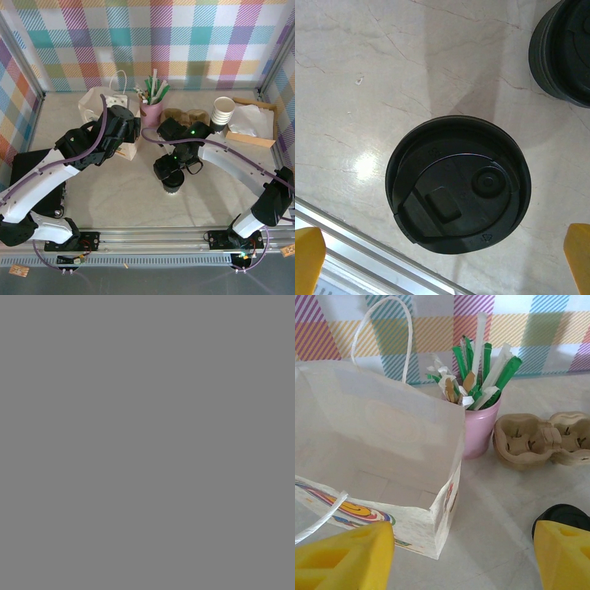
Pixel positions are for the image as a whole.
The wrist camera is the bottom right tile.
- how far ahead along the gripper direction is the paper bag at (379, 436)
[a] 0.14 m [b] 0.93 m [c] 0.27 m [d] 0.50 m
- c
- How far must the arm move sideways so the gripper is aligned with the paper bag at (379, 436)?
[a] right: 0.13 m [b] left: 0.13 m
- b
